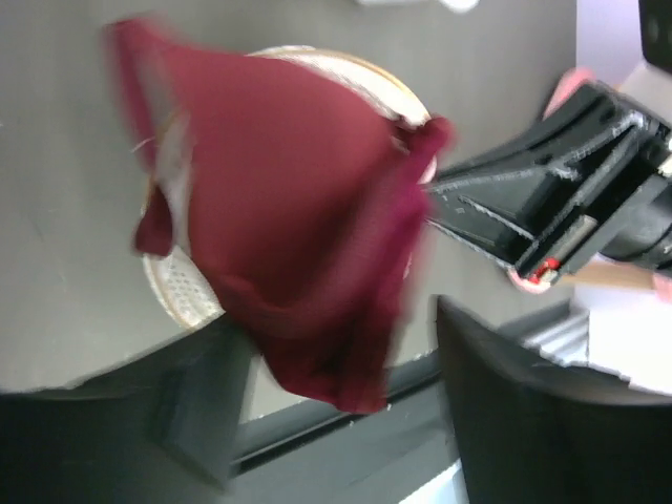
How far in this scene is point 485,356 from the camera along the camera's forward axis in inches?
3.52

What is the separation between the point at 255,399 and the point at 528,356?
294mm

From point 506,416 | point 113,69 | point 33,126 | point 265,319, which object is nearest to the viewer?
point 506,416

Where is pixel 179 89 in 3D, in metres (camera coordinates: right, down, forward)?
(-0.049, -0.049, 0.123)

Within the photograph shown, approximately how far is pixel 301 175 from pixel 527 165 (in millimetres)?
141

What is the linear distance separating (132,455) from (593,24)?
2.885 ft

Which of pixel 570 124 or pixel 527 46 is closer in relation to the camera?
pixel 570 124

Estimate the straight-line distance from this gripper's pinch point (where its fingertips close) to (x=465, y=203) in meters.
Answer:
0.116

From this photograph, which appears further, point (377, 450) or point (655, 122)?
point (377, 450)

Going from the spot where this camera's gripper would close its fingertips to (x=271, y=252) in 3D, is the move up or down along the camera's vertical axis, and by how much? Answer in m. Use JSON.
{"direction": "up", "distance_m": 0.019}

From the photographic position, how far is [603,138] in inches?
7.51

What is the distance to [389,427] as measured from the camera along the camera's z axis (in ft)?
1.445

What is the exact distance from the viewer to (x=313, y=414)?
0.386m

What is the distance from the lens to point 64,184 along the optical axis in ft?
0.818

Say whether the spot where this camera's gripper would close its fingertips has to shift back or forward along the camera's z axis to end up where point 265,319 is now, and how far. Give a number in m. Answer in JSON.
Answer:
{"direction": "back", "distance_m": 0.035}

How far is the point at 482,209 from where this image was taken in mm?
230

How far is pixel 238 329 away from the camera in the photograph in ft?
0.391

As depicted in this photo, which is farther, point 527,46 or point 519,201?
point 527,46

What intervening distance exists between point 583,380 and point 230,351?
0.083 m

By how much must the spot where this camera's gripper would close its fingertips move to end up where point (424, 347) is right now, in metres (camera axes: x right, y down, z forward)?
(0.096, 0.091, 0.328)

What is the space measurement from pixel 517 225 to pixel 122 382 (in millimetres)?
210

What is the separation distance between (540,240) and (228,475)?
191mm

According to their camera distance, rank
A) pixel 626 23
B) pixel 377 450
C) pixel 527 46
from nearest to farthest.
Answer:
pixel 377 450 → pixel 527 46 → pixel 626 23

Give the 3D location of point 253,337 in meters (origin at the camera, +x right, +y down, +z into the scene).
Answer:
(-0.027, 0.026, 0.125)

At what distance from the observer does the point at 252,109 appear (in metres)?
0.125

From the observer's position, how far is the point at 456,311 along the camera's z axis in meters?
0.125

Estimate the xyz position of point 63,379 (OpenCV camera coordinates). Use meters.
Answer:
(-0.175, 0.080, 0.255)
